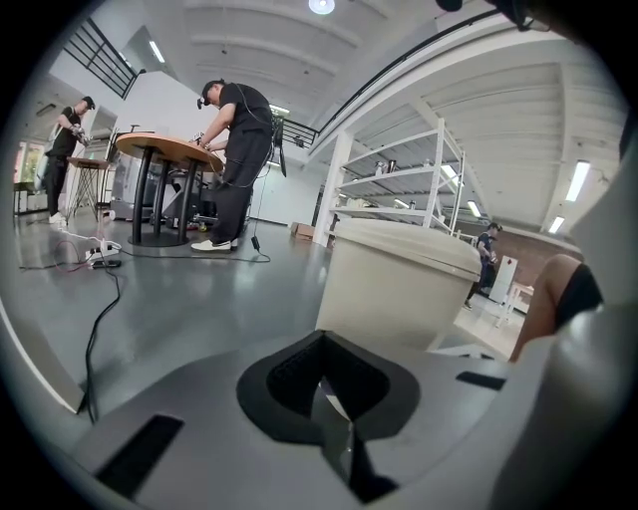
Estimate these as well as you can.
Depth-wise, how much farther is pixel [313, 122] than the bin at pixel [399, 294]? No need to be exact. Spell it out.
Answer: One hundred ninety-seven inches
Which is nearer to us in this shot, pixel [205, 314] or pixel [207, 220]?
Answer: Pixel [205, 314]
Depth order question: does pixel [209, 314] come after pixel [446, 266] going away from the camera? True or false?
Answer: True
